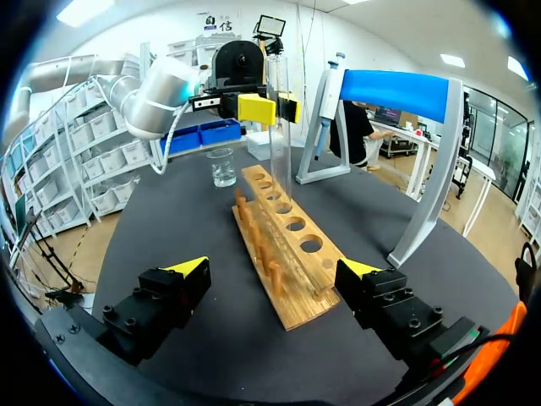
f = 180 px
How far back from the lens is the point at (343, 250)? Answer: ~0.247 meters
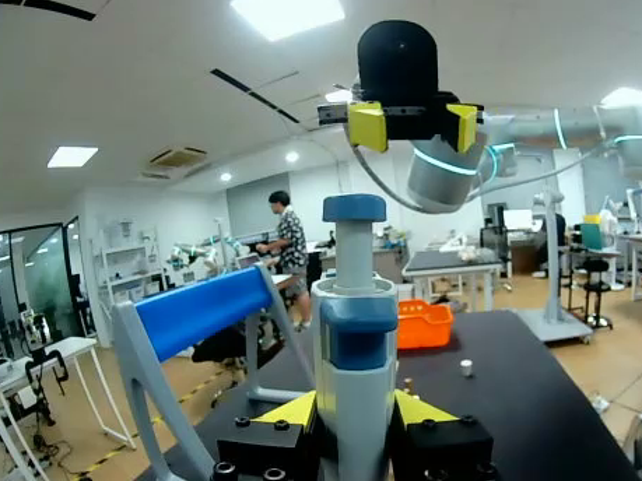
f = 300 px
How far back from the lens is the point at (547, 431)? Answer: ~0.259 meters
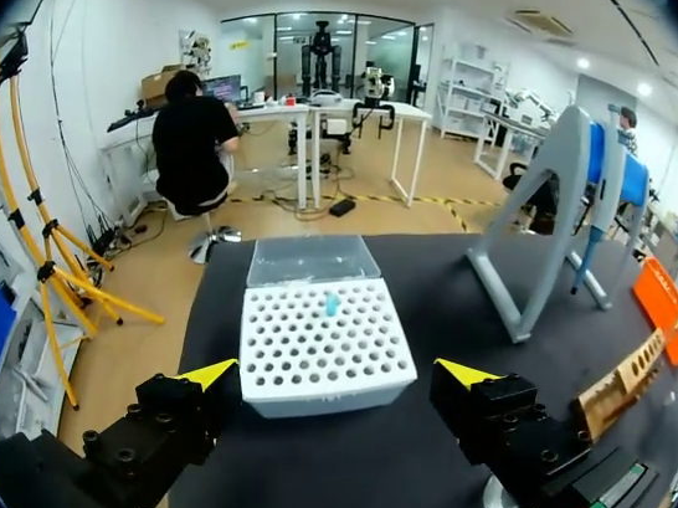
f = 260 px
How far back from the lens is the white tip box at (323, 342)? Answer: ~0.193 meters
